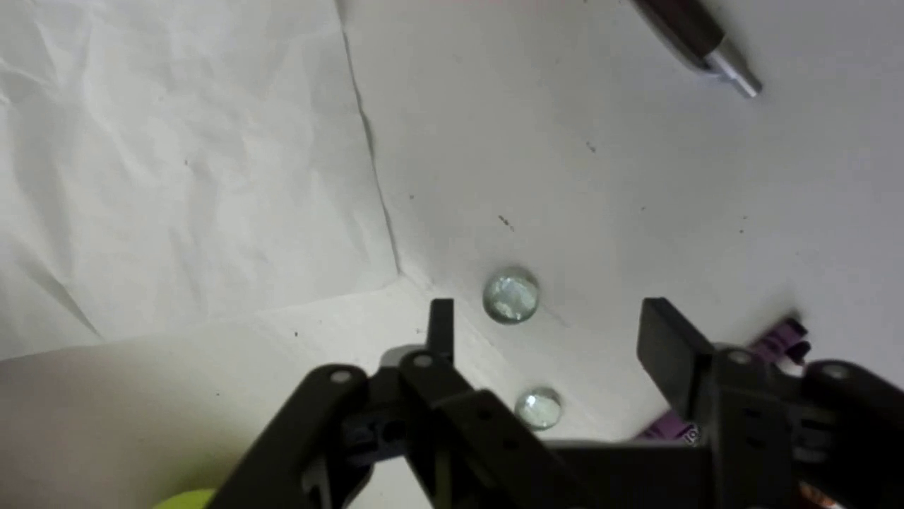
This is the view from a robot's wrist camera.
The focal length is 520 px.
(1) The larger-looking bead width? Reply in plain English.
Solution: Width-wise, the larger-looking bead comes in at 0.022 m.
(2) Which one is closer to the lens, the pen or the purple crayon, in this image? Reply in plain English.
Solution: Of the pen and the purple crayon, nearest the camera position is the pen.
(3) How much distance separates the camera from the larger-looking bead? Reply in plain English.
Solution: The image puts the larger-looking bead at a depth of 0.193 m.
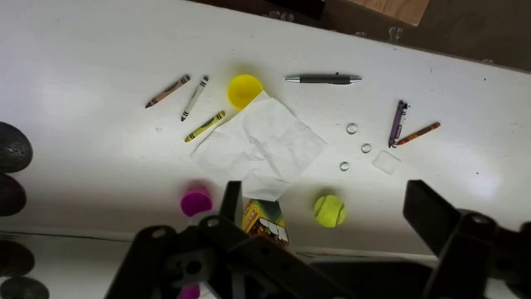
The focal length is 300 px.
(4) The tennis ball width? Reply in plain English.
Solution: Width-wise, the tennis ball comes in at 0.065 m.
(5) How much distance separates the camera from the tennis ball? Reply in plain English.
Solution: The image puts the tennis ball at a depth of 0.618 m.
